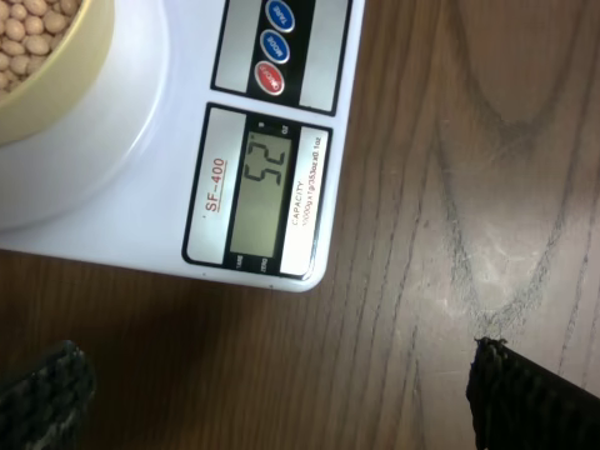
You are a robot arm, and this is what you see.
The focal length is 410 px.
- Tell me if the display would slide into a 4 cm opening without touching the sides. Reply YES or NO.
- YES.
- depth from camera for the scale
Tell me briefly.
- That's 16.7 cm.
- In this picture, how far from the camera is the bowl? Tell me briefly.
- That's 11.8 cm.
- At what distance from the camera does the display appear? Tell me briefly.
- Depth: 17.6 cm.
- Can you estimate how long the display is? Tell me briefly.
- Maybe 5.1 cm.
